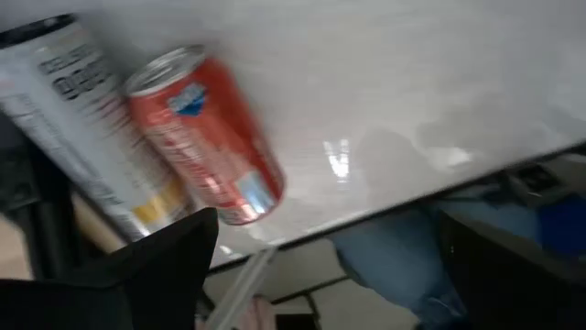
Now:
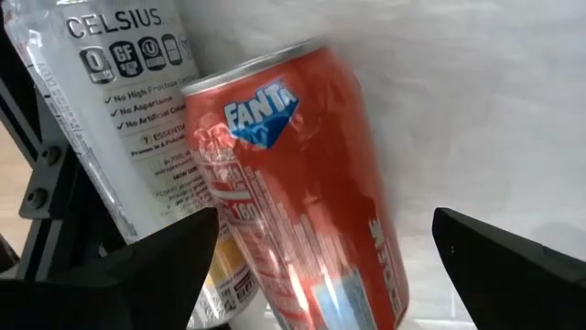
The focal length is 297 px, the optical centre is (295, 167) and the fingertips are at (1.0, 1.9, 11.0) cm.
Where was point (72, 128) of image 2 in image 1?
[49, 133]
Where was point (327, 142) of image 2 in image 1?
[225, 106]
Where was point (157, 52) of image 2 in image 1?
[98, 71]
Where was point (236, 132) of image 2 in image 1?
[178, 111]
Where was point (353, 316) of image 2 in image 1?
[257, 190]
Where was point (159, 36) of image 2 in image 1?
[95, 60]
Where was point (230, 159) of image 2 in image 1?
[176, 127]
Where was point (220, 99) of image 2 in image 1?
[162, 96]
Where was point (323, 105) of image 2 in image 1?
[220, 88]
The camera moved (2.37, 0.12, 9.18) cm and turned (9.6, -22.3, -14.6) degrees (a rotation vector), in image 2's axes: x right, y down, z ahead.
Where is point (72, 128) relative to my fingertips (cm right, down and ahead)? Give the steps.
In image 1: (49, 133)
Lens distortion: small
Corrected for the turn = (49, 133) rotated by (-9.6, 22.3, 14.6) degrees = (210, 149)
Parallax in x = 210 − 72 = 138 px
Pixels from centre = 210 − 295 = -85 px
Depth = (focal length × move right − pixels from centre × move ahead) ÷ parallax = (297 × 2.37 − (-85) × 9.18) ÷ 138 = (703.89 − (-780.3)) ÷ 138 = 1484.19 ÷ 138 = 10.8 cm
Right of the camera = (x − centre x) × depth ÷ focal length = (72 − 295) × 10.8 ÷ 297 = -8.1 cm
Down from the camera = (y − centre y) × depth ÷ focal length = (128 − 167) × 10.8 ÷ 297 = -1.4 cm
Offset = (right, down, depth) − fingertips = (-8.1, -1.4, 10.8) − (1.0, 1.9, 11.0) = (-9.1, -3.3, -0.2) cm
Between the fingers? no
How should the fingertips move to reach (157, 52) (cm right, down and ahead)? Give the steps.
In image 1: (98, 71)
Lens distortion: small
Corrected for the turn = (98, 71) rotated by (-9.6, 22.3, 14.6) degrees = (258, 108)
Parallax in x = 258 − 157 = 101 px
Pixels from centre = 258 − 295 = -37 px
Depth = (focal length × move right − pixels from centre × move ahead) ÷ parallax = (297 × 2.37 − (-37) × 9.18) ÷ 101 = (703.89 − (-339.66)) ÷ 101 = 1043.55 ÷ 101 = 10.3 cm
Right of the camera = (x − centre x) × depth ÷ focal length = (157 − 295) × 10.3 ÷ 297 = -4.8 cm
Down from the camera = (y − centre y) × depth ÷ focal length = (52 − 167) × 10.3 ÷ 297 = -4.0 cm
Offset = (right, down, depth) − fingertips = (-4.8, -4.0, 10.3) − (1.0, 1.9, 11.0) = (-5.8, -5.9, -0.7) cm
Between the fingers? no
